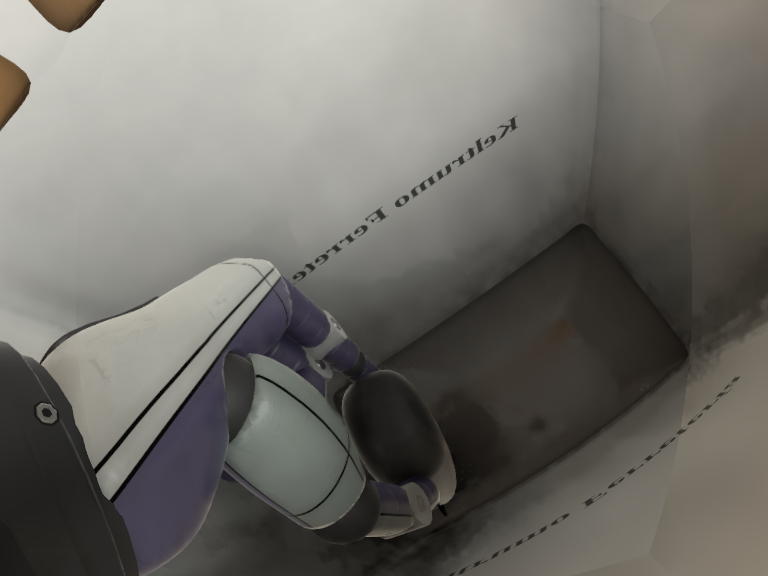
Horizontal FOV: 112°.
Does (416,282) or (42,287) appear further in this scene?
(416,282)

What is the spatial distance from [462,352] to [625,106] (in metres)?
0.209

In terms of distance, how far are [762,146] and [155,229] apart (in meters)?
0.220

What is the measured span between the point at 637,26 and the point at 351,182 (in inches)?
5.41

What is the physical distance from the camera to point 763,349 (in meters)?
0.094

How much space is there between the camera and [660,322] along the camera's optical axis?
24.5 centimetres

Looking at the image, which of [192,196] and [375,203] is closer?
[192,196]

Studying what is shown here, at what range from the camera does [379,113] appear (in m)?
0.127

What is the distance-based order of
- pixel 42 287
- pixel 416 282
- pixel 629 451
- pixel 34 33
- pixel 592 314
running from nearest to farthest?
1. pixel 34 33
2. pixel 42 287
3. pixel 629 451
4. pixel 416 282
5. pixel 592 314

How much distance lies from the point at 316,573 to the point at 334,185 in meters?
0.188

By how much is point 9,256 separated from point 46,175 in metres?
0.036

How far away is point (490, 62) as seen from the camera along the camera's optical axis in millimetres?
128

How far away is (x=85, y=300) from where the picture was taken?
12.2 cm

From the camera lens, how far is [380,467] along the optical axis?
0.142 metres

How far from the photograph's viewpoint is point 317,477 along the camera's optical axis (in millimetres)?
80

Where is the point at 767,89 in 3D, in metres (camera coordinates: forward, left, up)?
(0.072, -0.125, 0.065)

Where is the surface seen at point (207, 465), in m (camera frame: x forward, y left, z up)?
(0.060, 0.032, -0.032)

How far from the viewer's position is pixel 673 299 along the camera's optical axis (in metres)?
0.219

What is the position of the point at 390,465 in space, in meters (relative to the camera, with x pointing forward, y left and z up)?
(0.141, -0.003, -0.068)

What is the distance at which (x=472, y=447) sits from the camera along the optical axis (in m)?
0.271

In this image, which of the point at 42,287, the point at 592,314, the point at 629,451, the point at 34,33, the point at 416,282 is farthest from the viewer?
the point at 592,314

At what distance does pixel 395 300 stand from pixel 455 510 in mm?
166

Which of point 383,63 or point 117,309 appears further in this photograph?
point 117,309
